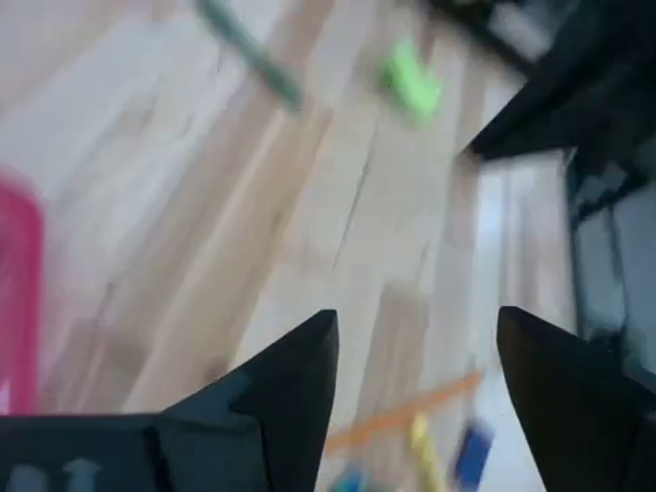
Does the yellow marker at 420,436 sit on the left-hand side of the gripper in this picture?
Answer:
no
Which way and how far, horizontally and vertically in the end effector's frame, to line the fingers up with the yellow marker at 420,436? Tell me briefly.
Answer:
You'd move 2.1 cm right and 17.3 cm down.
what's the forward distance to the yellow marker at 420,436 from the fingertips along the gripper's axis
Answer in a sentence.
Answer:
The approach-axis offset between the TCP and the yellow marker at 420,436 is 15.0 cm.
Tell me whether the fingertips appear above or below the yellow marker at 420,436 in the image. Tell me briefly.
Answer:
In the image, the fingertips are above the yellow marker at 420,436.
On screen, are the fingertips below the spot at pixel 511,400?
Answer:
No.
